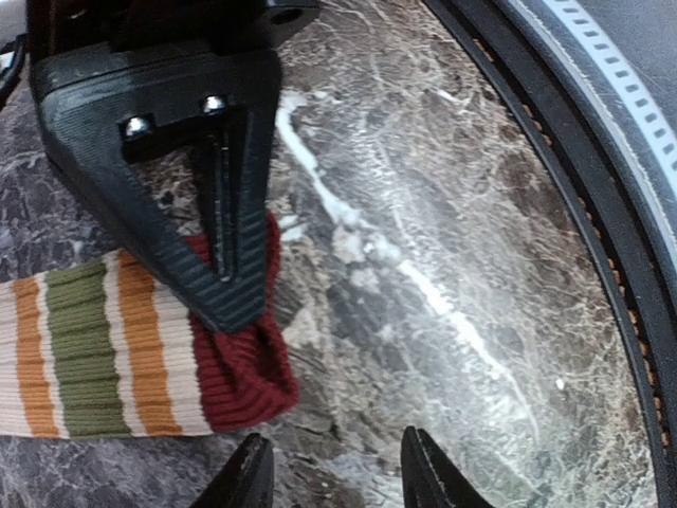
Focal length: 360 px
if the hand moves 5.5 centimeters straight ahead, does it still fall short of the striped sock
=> No
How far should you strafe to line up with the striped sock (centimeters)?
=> 8.4 to the left
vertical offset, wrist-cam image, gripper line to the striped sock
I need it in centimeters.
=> 0.7 up
